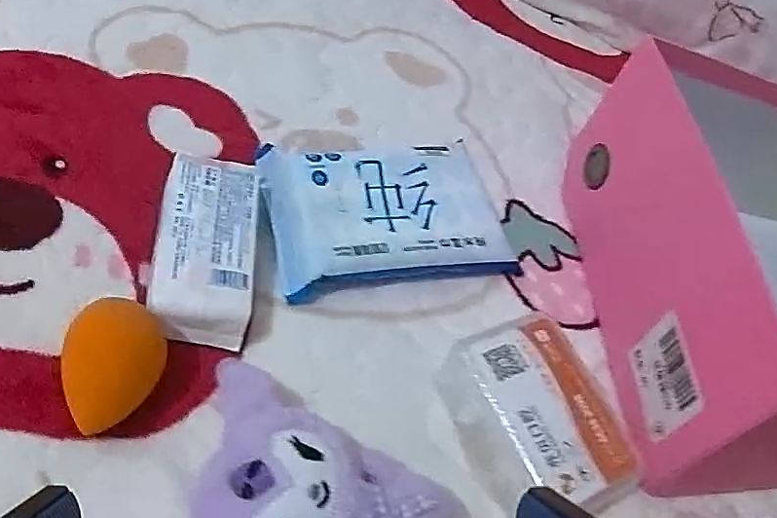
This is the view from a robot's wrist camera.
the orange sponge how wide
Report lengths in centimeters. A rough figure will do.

Approx. 4 centimetres.

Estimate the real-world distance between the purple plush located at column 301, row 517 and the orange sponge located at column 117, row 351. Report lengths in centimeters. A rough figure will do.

Approx. 9 centimetres.

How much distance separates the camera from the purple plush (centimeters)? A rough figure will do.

Approx. 23 centimetres.

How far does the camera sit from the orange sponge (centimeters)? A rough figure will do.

Approx. 26 centimetres.

